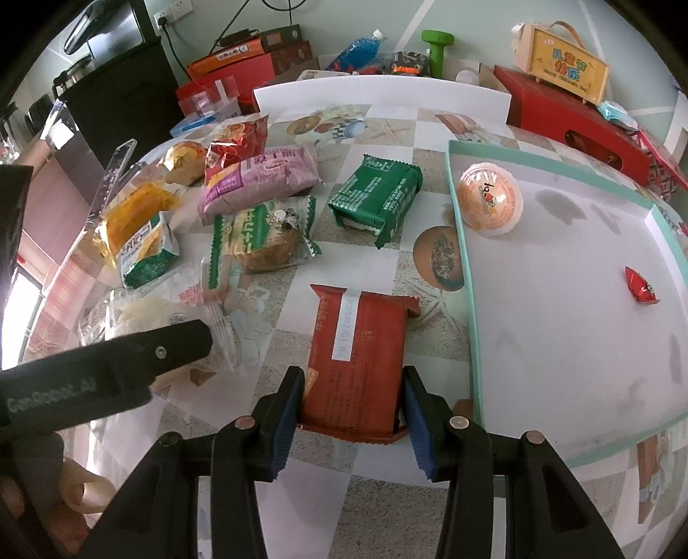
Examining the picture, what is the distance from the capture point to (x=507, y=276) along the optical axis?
5.60 inches

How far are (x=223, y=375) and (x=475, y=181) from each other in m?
0.196

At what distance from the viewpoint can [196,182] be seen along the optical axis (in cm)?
24.2

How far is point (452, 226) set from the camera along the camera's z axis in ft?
0.556

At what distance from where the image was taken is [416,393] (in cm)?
9.4

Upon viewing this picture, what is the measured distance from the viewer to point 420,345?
0.436ft

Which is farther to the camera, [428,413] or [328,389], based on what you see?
[328,389]

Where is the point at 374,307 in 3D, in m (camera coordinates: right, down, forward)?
(0.012, 0.002, 0.118)

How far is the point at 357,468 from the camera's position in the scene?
0.107 m

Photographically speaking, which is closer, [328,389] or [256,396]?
[328,389]

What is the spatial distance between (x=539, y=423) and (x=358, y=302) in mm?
115

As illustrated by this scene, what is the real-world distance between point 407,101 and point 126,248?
0.393m

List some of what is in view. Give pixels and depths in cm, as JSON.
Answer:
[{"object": "tabletop", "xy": [344, 482], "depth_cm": 10.4}]

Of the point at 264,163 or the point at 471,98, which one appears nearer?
the point at 264,163

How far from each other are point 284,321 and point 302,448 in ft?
0.233

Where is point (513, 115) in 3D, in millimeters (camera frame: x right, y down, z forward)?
(278, -317, 295)

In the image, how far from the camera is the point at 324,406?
101 millimetres

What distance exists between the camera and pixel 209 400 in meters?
0.130
